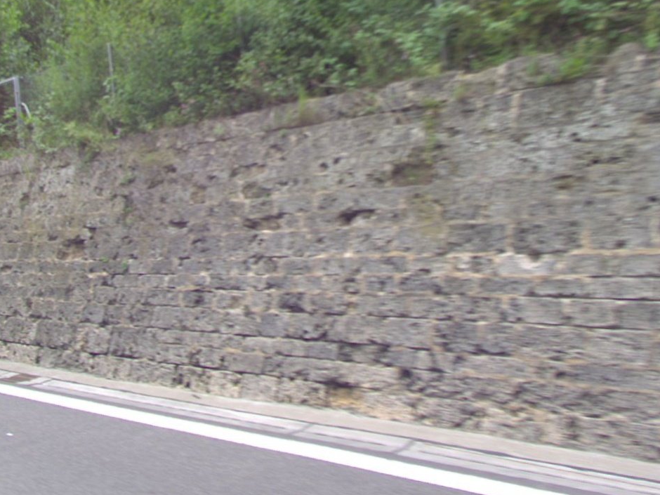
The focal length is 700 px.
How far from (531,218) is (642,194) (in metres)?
0.83

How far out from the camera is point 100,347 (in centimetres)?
848

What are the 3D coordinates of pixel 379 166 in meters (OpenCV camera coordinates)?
(0.46, -0.76, 6.92)

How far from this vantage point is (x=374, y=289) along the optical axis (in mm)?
6573

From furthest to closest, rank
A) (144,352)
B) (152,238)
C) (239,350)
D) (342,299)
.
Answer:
(152,238)
(144,352)
(239,350)
(342,299)

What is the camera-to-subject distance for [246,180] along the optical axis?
7855 mm

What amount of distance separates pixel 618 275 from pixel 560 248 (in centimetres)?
47

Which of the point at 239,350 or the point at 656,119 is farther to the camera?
the point at 239,350

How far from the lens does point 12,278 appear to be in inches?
394

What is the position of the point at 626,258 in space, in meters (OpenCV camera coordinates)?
(2.15, 0.08, 5.50)

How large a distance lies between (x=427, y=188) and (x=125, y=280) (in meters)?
4.07

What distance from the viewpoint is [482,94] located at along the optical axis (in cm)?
649

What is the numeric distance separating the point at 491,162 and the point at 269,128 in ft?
8.64

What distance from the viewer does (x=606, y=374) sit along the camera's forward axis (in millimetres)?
5357

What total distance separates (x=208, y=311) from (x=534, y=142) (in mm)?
3705

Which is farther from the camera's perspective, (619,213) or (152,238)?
(152,238)

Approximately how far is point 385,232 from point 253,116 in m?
2.38

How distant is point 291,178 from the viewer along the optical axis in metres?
7.50

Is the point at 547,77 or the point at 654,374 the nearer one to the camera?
the point at 654,374

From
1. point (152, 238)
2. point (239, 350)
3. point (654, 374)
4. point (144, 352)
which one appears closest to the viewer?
point (654, 374)

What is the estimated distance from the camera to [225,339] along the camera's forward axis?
290 inches

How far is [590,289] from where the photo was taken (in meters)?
5.58

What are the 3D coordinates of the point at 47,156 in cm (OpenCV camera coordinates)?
(-438, -138, 1041)
